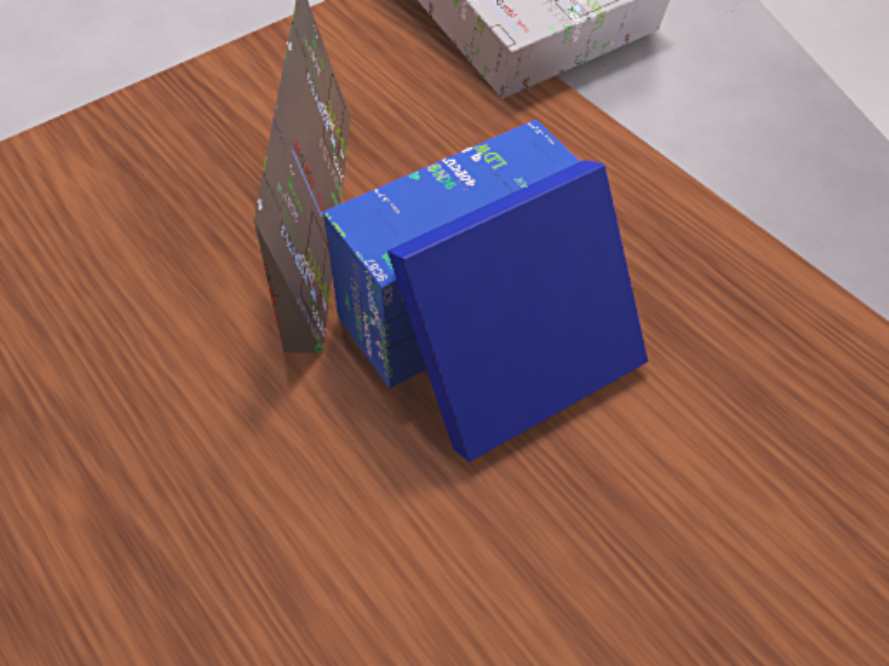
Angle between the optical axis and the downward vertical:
38°
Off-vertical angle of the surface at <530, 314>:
31°
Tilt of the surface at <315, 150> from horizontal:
78°
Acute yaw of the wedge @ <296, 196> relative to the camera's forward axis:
1°
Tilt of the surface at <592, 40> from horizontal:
80°
